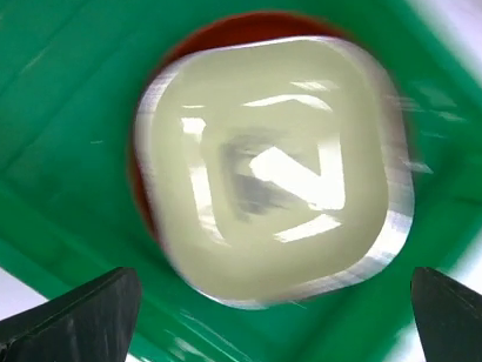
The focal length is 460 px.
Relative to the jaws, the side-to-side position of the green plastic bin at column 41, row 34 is 0.136 m left.
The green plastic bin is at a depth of 0.259 m.
